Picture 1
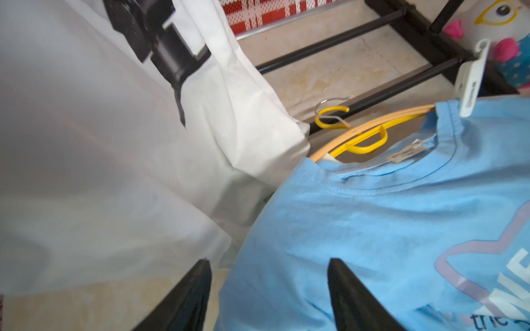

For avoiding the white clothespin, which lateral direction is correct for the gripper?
left
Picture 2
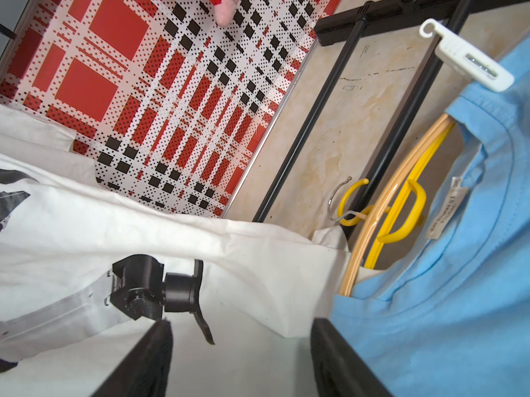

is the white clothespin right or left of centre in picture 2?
right
